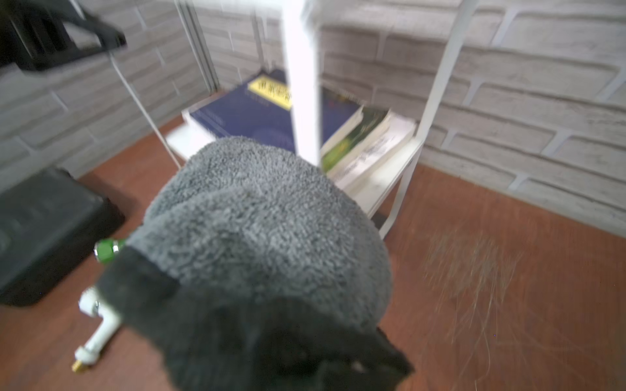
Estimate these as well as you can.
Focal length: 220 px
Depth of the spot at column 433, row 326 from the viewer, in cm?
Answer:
29.8 cm
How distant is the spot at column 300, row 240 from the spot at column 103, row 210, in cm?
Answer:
53.2 cm
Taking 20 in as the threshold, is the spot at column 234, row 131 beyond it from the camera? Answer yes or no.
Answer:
No
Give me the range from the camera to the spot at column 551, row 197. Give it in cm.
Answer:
41.3 cm
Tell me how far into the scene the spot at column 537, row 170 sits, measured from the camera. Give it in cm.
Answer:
40.6 cm
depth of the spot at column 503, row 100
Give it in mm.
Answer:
373 mm
